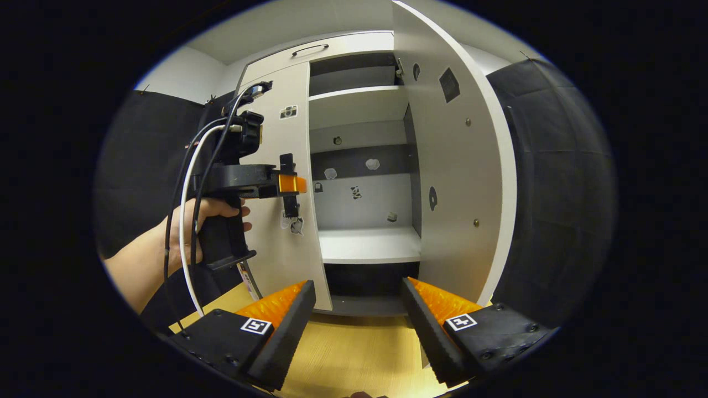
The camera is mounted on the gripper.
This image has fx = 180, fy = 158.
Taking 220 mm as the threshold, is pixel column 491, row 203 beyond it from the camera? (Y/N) N
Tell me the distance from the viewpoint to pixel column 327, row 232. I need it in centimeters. The camera is 57.6 cm from pixel column 327, row 232.
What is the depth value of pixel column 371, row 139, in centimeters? 55.7 cm or so.
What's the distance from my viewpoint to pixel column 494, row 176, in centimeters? Roughly 8.9 cm.
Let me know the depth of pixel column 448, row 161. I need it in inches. It's 6.8 in away.
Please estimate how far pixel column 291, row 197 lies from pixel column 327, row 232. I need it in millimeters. They're about 302 mm apart.
